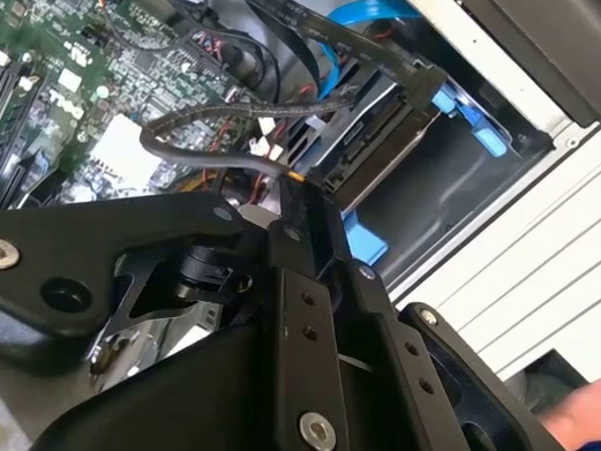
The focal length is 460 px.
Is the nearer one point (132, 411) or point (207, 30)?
point (132, 411)

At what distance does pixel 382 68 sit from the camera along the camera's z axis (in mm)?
153

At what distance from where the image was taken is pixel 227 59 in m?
0.322

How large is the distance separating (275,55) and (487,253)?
25.3cm

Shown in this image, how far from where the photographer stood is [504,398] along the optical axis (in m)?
0.101

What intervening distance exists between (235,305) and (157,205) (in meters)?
0.031

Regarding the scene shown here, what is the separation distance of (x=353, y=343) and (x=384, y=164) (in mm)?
125

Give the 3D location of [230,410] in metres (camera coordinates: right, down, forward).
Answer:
(-0.011, 0.029, 0.071)

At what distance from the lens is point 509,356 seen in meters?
0.486

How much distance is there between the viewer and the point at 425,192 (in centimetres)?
26.3

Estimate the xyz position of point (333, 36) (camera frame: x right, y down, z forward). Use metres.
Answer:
(0.011, -0.061, 0.146)

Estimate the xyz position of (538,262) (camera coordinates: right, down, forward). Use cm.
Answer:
(21.6, 3.4, 42.0)

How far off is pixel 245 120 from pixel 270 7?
18.1 cm

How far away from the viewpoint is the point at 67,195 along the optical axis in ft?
1.209

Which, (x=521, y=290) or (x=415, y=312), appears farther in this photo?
(x=521, y=290)

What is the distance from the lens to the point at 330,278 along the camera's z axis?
12.8 cm

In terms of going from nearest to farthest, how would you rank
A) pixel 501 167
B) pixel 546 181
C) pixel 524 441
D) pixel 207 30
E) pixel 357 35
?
pixel 524 441 → pixel 357 35 → pixel 501 167 → pixel 207 30 → pixel 546 181

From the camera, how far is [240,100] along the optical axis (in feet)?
1.089

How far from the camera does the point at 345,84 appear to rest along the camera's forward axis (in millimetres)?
232

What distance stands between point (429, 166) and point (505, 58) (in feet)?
0.342

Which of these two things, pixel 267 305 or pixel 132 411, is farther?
pixel 267 305

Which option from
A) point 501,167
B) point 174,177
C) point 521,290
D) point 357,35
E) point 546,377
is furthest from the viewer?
point 546,377

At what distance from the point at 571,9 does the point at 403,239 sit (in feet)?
0.423
